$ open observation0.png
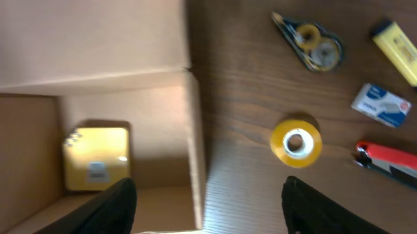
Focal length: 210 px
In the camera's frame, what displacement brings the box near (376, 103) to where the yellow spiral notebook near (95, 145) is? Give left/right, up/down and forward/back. 336 millimetres to the left; 52 millimetres down; 20 millimetres forward
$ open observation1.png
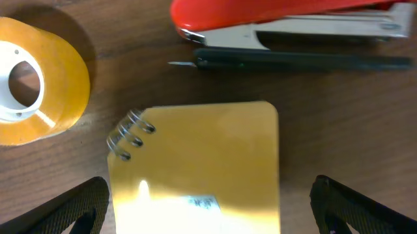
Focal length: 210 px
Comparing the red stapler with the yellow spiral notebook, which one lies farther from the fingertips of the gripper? The red stapler
